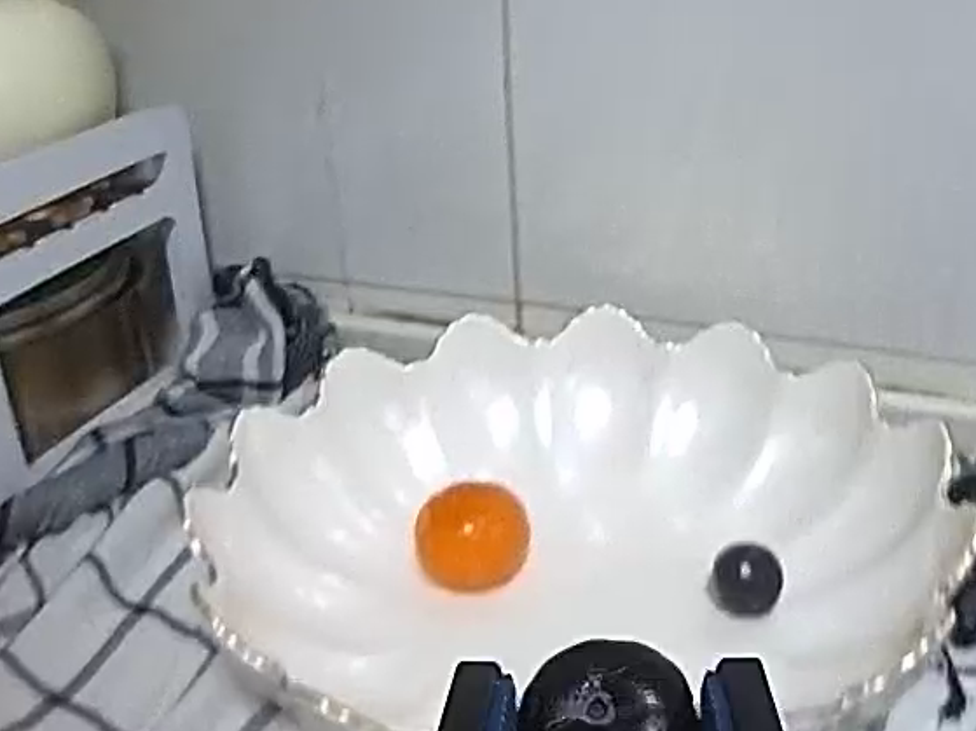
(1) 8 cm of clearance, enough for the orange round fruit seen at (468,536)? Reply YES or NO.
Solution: YES.
